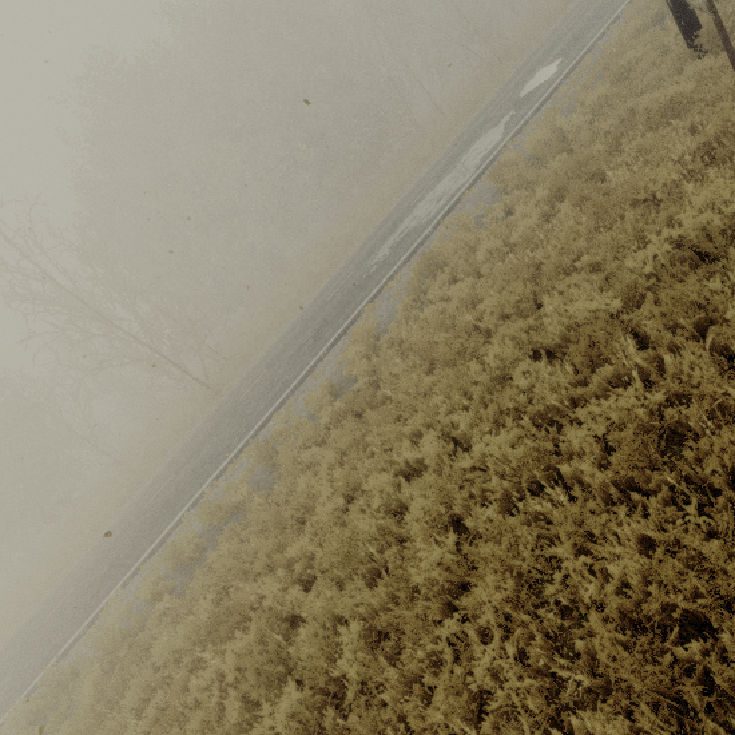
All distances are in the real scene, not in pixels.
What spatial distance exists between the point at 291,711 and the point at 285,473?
414 centimetres

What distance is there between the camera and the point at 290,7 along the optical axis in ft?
93.1

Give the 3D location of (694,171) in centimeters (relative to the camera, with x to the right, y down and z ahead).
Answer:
(443, -266, 579)

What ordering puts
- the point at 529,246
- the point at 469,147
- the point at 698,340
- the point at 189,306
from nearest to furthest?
the point at 698,340, the point at 529,246, the point at 469,147, the point at 189,306

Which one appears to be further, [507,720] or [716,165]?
[716,165]

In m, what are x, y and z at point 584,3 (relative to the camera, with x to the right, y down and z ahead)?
(9.57, -16.08, 18.59)

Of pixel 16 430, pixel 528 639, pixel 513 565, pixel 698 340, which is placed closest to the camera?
pixel 528 639

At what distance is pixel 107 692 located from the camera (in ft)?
24.5

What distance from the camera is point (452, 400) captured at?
20.8 ft

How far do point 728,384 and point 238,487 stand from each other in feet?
30.6

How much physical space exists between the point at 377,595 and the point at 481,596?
63.1 inches

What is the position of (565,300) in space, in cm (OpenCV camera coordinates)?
(280, -96, 604)

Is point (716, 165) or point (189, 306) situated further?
point (189, 306)

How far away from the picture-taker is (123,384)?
92.6 ft

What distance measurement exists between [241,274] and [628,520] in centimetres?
3367

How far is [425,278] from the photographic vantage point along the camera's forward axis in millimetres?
10974

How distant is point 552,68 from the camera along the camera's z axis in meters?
15.1

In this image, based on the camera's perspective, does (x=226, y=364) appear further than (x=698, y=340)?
Yes

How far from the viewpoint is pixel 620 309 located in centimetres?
518

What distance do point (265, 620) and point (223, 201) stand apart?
30180mm

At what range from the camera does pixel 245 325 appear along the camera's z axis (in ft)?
95.2

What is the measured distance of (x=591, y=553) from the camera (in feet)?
12.0

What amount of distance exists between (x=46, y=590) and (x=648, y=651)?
24995 millimetres
